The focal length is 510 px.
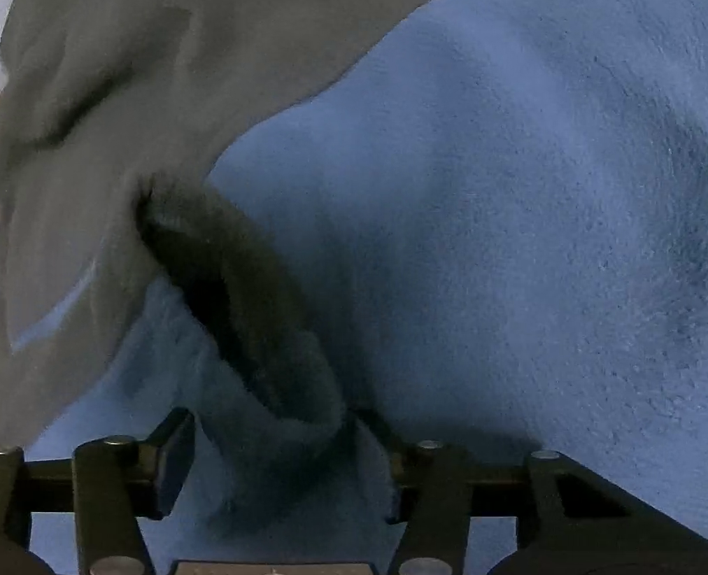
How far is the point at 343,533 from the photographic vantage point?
12.3 cm

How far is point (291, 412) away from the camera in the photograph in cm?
12.6

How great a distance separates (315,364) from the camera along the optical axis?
0.130 metres

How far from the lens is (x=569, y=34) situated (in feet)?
0.393

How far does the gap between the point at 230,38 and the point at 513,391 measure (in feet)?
0.498

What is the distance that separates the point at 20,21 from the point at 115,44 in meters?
0.088

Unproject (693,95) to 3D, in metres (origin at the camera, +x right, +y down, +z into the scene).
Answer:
(0.085, -0.046, 0.101)

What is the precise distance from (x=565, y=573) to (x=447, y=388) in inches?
3.03

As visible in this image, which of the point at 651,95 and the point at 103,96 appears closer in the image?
the point at 651,95

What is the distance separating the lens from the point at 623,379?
10.8cm

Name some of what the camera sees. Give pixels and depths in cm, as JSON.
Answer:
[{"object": "fleece", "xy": [279, 387], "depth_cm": 12.7}]

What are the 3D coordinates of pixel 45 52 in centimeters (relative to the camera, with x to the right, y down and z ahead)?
(-14.4, -11.6, 20.1)

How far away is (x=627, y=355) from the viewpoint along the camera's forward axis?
0.108 metres

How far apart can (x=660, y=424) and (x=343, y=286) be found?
92 millimetres

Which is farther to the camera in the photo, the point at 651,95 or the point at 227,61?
the point at 227,61

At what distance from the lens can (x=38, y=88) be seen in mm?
209

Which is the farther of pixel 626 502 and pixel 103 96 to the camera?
pixel 103 96

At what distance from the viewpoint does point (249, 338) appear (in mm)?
130
